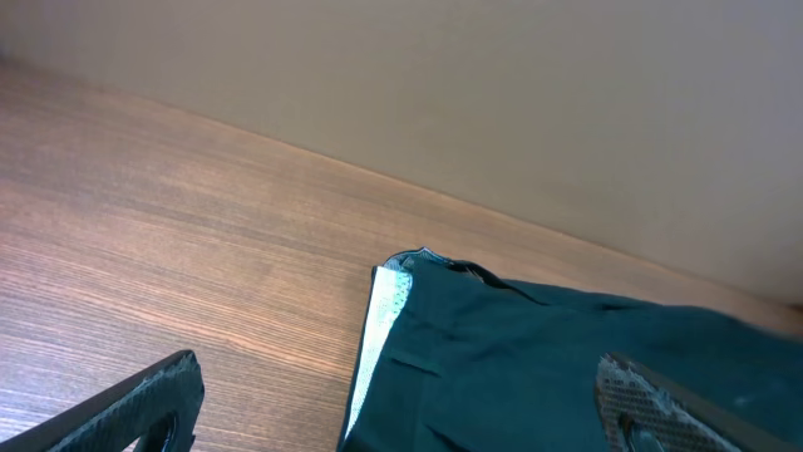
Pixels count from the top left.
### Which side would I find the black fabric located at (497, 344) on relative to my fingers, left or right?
Right

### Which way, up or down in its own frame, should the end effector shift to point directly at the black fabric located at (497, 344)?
Down

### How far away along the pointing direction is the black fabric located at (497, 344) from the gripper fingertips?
Approximately 7.8 inches

